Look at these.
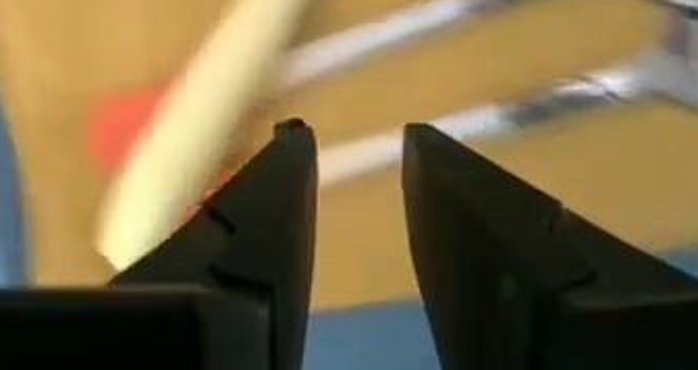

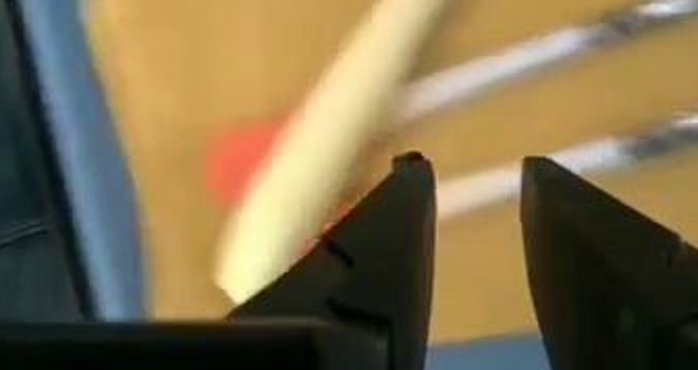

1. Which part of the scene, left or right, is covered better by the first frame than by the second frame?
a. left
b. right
b
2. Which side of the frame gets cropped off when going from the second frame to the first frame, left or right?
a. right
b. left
b
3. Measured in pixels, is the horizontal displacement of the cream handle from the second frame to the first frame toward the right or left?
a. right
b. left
b
